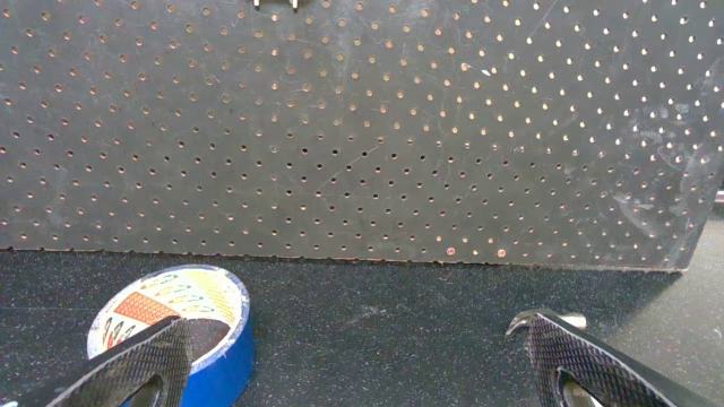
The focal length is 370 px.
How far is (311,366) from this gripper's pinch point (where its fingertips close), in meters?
0.18

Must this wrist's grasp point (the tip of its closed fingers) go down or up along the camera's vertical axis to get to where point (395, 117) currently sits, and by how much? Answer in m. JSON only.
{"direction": "up", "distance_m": 0.106}

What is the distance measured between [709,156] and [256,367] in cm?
43.9

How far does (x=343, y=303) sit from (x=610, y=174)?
27.4 cm

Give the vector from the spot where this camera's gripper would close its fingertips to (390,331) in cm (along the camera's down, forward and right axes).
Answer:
(6.7, 18.9, 2.4)

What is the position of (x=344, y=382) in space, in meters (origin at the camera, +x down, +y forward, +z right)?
(0.118, 0.247, -0.010)

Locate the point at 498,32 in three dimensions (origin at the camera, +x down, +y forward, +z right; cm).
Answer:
(-13.9, 29.4, 11.0)

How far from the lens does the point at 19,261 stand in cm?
32.1

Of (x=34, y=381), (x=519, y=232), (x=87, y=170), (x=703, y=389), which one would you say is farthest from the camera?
(x=519, y=232)

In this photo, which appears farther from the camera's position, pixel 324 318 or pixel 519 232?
pixel 519 232

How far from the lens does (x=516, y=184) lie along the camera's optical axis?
339 mm

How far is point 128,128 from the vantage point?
0.988 ft

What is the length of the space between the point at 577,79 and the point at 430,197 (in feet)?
0.52

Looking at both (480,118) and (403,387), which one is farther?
(480,118)

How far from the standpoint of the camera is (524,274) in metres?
0.36

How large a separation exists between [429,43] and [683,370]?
31.7cm

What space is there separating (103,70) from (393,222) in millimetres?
265

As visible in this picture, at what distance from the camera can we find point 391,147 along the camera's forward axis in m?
0.32

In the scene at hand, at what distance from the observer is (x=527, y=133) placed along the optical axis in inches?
12.75

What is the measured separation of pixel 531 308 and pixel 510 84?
193 millimetres

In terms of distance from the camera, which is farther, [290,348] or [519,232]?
[519,232]

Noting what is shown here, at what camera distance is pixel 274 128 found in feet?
1.01

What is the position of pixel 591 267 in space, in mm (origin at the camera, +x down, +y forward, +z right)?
(62, 377, 237)

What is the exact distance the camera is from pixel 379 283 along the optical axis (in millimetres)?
334

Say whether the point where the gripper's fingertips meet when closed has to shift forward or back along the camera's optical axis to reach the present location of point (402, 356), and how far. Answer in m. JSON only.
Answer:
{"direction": "forward", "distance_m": 0.169}

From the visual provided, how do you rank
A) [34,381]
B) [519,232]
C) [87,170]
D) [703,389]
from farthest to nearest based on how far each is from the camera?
[519,232] → [87,170] → [703,389] → [34,381]

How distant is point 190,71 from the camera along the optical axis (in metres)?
0.29
